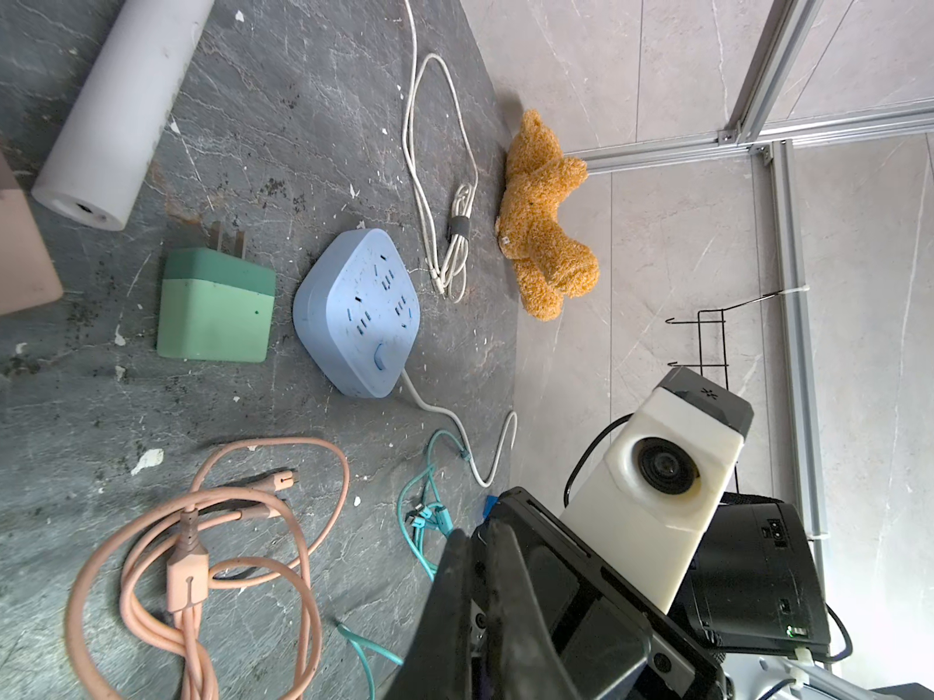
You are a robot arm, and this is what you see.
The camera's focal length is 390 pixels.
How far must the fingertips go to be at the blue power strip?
Distance from the claw tips to the blue power strip is estimated at 19.2 centimetres.
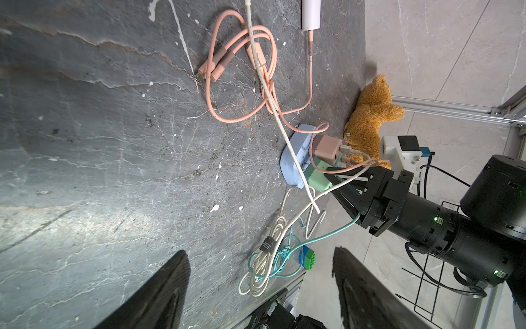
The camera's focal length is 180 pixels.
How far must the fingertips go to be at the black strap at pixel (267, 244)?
Distance from the claw tips to the black strap at pixel (267, 244) is estimated at 25.8 centimetres.
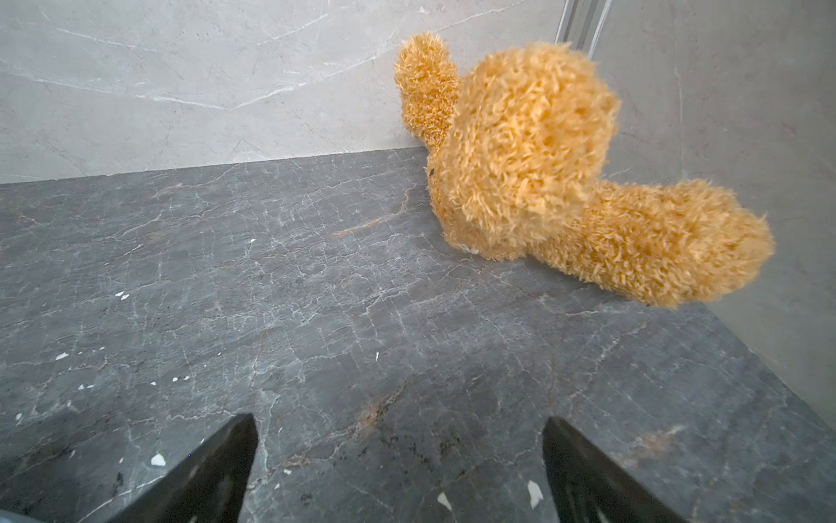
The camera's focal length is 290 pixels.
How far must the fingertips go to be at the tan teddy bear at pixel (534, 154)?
Distance from the claw tips to the tan teddy bear at pixel (534, 154) is estimated at 9.8 centimetres.
